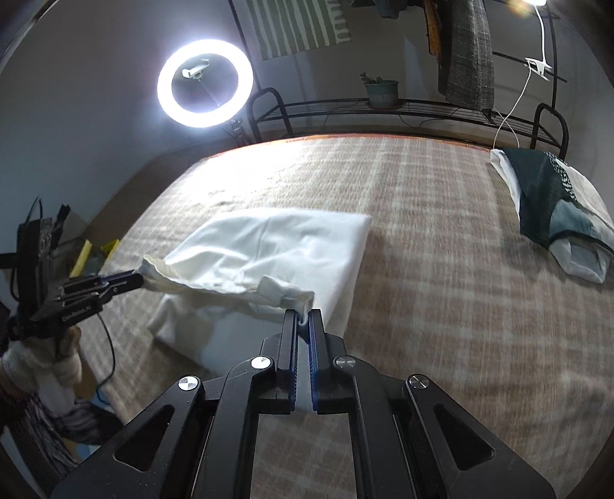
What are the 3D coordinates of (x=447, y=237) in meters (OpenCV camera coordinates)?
(0.153, -0.019, 0.217)

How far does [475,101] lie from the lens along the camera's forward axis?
448 mm

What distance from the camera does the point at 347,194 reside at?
30.6 centimetres

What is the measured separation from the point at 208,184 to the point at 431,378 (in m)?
0.49

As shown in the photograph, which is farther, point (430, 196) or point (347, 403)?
point (430, 196)

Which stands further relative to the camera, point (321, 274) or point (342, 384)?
point (321, 274)

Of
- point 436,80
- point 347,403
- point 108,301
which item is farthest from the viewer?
point 436,80

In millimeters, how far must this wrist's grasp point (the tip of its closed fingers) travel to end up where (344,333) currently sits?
71

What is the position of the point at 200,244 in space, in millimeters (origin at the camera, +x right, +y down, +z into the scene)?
(-134, -14, 292)

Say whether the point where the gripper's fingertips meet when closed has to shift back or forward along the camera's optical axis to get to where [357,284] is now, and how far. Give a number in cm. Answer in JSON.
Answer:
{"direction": "forward", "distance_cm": 8.4}

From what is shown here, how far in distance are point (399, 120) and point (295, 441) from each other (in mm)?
1345

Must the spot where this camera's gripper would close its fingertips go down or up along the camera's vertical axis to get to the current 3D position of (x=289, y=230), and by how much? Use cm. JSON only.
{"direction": "up", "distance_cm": 6.1}

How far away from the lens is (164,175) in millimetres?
1538

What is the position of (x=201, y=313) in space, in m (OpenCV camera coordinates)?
(-0.098, 0.056, 0.209)

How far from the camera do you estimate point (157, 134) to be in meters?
1.91

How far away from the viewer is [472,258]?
0.628 feet

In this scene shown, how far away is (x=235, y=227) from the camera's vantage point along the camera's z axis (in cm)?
28.0

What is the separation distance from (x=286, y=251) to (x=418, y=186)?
201 mm

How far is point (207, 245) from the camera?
0.937 feet

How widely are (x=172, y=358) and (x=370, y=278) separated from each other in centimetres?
22.8

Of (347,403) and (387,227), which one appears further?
(387,227)

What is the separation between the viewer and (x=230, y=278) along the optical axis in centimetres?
22.7

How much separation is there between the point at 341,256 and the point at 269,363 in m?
0.14

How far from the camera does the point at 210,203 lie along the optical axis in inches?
15.60

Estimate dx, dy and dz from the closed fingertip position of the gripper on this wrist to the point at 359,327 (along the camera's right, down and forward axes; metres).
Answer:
(0.045, 0.023, 0.056)

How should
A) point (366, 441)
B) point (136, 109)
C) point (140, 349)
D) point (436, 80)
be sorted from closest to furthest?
point (366, 441)
point (140, 349)
point (436, 80)
point (136, 109)

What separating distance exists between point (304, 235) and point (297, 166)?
0.710 ft
